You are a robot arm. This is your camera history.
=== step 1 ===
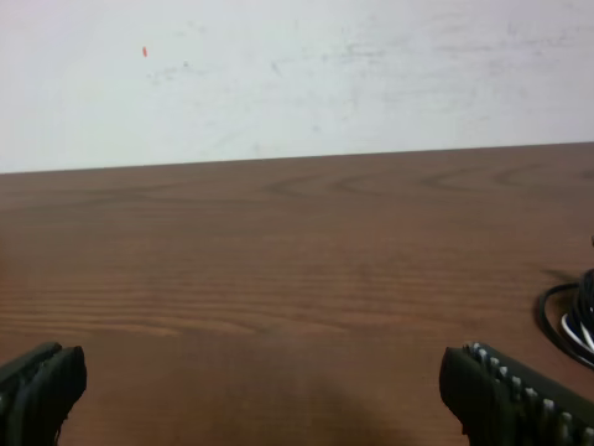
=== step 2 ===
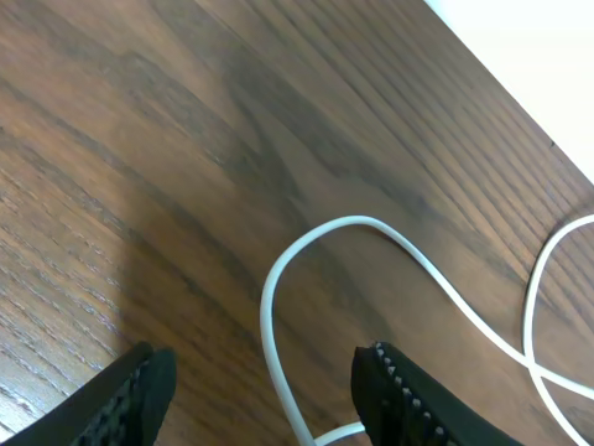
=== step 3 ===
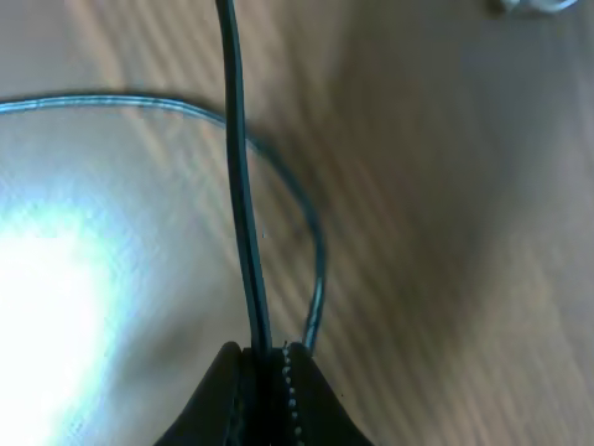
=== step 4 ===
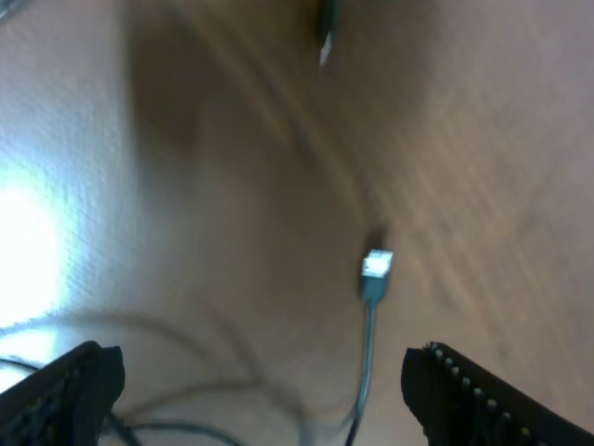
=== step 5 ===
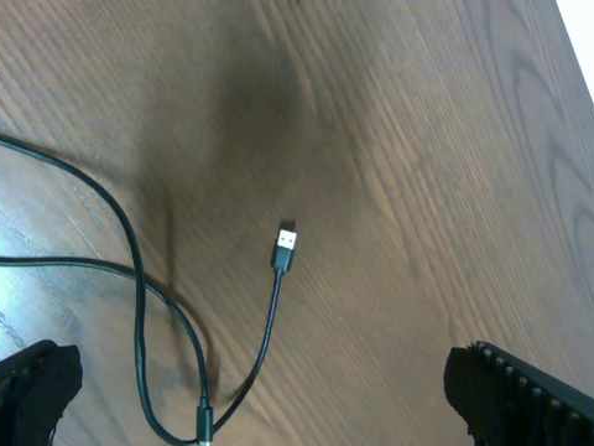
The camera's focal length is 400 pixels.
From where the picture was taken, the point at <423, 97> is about 378 mm away.
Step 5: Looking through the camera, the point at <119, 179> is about 250 mm away.
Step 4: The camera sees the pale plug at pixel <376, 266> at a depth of 226 mm.
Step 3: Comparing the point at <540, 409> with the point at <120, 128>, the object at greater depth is the point at <540, 409>.
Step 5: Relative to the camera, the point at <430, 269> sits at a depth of 390 mm.
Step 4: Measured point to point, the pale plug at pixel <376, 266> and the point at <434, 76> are 102 mm apart.
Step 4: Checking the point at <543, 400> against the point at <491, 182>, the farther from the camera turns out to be the point at <543, 400>.
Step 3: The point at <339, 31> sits 179 mm from the camera.
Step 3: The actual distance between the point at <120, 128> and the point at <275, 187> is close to 71 mm.
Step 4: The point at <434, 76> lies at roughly 205 mm from the camera.
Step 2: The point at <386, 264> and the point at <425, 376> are 80 mm apart.
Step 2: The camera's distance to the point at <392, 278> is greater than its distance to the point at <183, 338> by 31 mm.
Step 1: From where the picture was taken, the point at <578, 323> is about 298 mm away.
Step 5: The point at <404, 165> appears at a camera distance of 369 mm.
